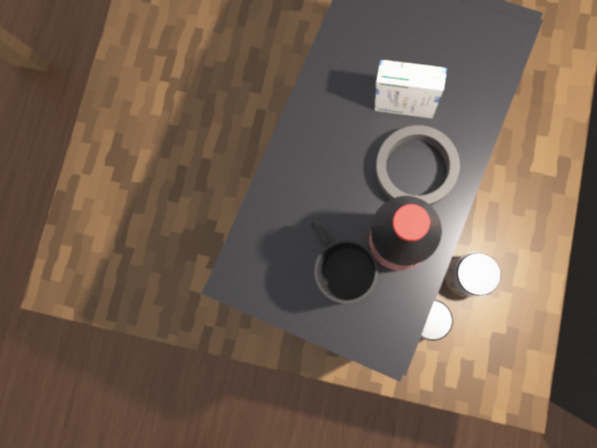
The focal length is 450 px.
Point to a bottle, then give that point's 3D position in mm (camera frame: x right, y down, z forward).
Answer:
[407,230], at (93, 5, 378)

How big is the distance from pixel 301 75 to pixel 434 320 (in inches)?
19.10

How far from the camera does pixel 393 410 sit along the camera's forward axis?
5.605ft

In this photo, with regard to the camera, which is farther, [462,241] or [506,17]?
[462,241]

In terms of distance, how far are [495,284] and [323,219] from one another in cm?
40.2

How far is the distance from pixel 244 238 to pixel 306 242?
0.08 metres

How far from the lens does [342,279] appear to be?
0.54 metres

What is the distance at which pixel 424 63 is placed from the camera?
22.53 inches

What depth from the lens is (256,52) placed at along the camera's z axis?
1045 millimetres

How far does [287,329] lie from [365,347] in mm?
95

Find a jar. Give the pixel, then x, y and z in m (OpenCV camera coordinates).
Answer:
(473, 274), at (0.313, 0.091, 0.788)

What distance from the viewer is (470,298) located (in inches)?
35.31

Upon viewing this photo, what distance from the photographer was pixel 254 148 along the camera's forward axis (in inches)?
39.83

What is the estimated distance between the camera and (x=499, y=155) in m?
0.93

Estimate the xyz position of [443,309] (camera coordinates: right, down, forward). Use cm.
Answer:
(26.2, 15.4, 79.7)

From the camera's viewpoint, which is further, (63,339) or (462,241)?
(63,339)

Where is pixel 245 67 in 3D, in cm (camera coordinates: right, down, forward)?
(-12.0, -35.9, 104.4)

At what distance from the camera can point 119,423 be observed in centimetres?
185.7

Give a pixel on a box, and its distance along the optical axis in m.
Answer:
(409, 89), 0.494 m

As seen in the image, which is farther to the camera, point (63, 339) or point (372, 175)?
point (63, 339)
